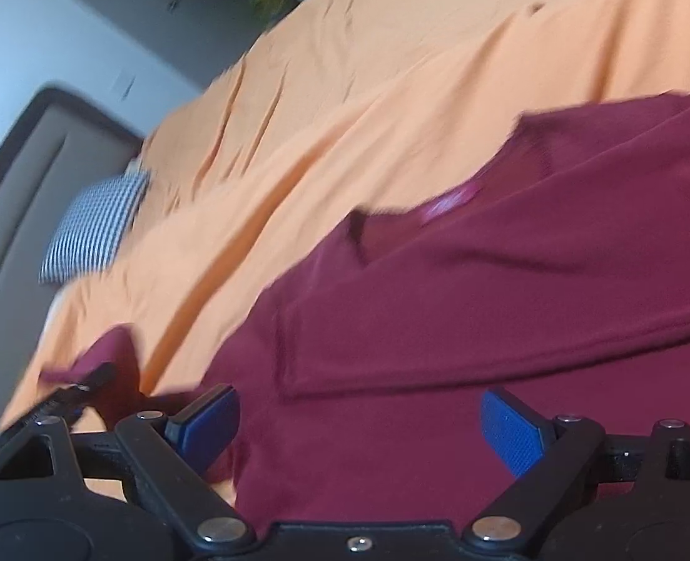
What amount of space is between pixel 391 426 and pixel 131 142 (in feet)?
6.77

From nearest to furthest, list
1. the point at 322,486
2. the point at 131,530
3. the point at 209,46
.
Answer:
1. the point at 131,530
2. the point at 322,486
3. the point at 209,46

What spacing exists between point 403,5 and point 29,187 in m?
1.59

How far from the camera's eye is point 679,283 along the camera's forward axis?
0.680 feet

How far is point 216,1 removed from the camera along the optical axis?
279.7cm

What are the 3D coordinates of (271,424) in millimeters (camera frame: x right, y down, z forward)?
(-61, 118, 375)

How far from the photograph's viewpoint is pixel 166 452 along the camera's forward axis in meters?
0.08

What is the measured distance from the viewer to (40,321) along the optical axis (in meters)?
1.49

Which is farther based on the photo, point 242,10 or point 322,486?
point 242,10

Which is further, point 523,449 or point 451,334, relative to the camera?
point 451,334

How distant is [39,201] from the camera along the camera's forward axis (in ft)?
5.25

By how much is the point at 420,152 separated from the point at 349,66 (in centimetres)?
57.8

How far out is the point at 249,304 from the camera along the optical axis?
1.603 feet

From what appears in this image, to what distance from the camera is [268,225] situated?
0.54 m

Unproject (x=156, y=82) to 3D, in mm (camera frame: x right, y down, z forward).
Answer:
(-1091, -1132, 2403)

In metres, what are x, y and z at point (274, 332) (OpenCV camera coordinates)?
(-0.065, 0.048, 0.429)

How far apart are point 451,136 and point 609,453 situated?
0.34 meters

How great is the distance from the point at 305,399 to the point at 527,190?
22.8cm

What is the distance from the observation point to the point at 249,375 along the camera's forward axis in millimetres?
426

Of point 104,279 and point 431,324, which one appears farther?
point 104,279

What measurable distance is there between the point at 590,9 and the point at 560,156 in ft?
0.54

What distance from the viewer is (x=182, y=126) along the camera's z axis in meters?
1.59

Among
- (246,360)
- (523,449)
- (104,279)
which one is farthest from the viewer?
(104,279)
